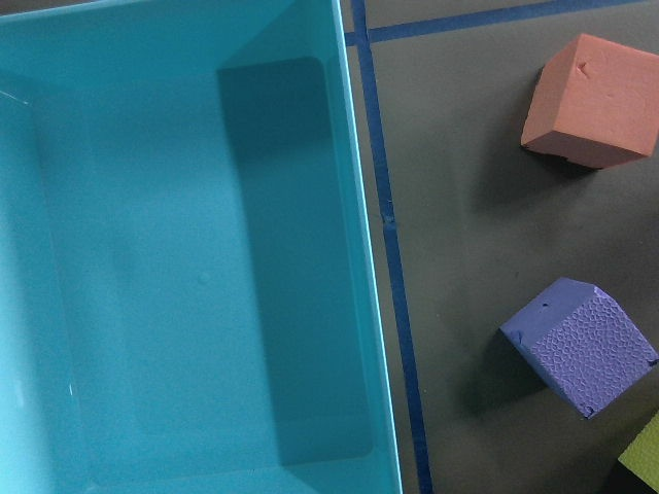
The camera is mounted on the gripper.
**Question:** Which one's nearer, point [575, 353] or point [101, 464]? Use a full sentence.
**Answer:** Comparing how far point [575, 353] and point [101, 464] are from the camera, the nearer is point [575, 353].

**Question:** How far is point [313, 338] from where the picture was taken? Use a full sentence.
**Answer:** The distance from the camera to point [313, 338] is 359 mm.

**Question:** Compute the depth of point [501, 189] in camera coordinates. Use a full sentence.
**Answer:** The camera is separated from point [501, 189] by 352 mm.

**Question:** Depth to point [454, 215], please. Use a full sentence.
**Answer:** Looking through the camera, point [454, 215] is about 354 mm away.

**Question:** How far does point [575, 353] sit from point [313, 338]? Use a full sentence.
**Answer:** Point [313, 338] and point [575, 353] are 177 mm apart.

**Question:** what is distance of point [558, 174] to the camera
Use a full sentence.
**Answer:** The camera is separated from point [558, 174] by 350 mm.

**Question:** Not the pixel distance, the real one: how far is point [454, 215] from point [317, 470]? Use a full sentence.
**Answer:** Point [317, 470] lies at a distance from point [454, 215] of about 215 mm.

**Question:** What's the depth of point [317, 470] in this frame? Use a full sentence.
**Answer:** Point [317, 470] appears at a camera distance of 356 mm.

